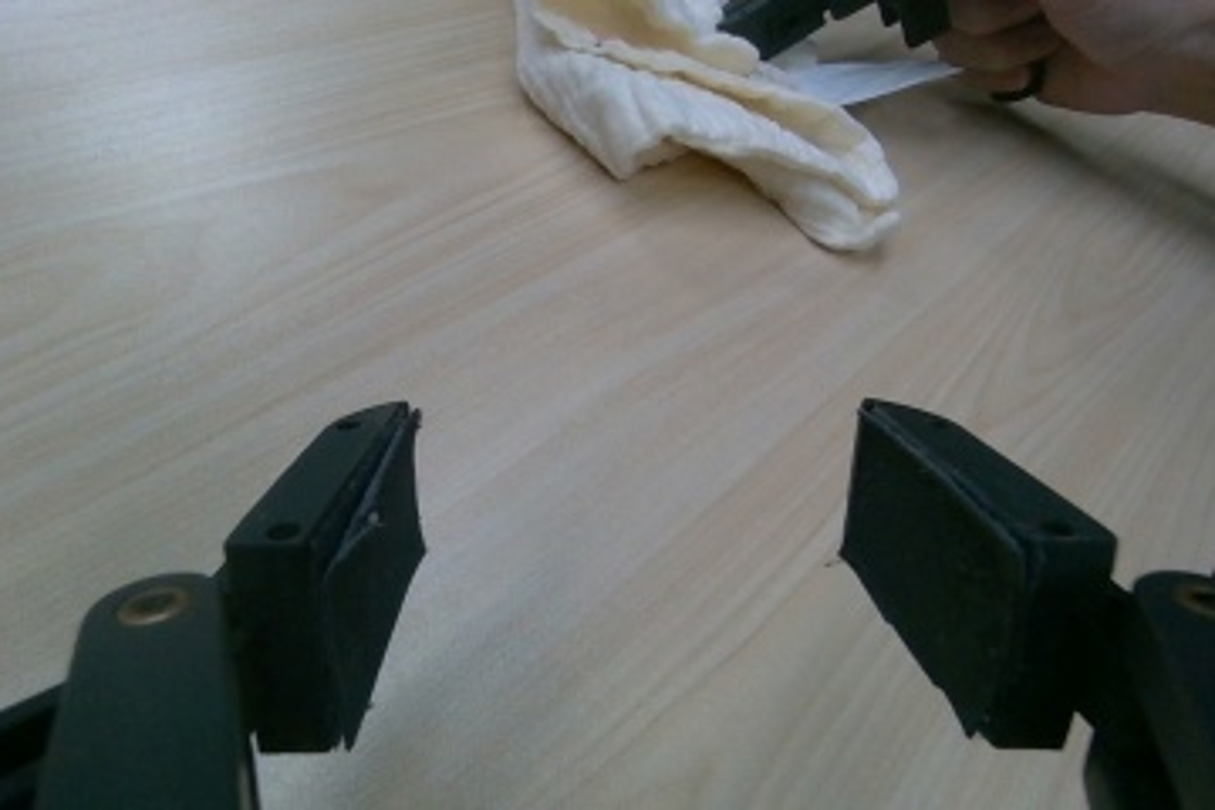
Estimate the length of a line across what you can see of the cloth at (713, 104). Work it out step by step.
Real span ≈ 14.1 cm
Opposite edges: (519, 40), (881, 159)
Span in pixels = √((881 - 519)² + (159 - 40)²) = 381 px
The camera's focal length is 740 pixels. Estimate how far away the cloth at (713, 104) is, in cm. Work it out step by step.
Distance = focal length × real span / span in pixels = 740 × 14.1 / 381 = 27.4 cm
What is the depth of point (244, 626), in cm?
7.0
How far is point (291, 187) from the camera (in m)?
0.217
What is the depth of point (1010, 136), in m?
0.342
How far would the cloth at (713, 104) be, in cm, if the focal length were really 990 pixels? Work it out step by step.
Distance = focal length × real span / span in pixels = 990 × 14.1 / 381 = 36.6 cm
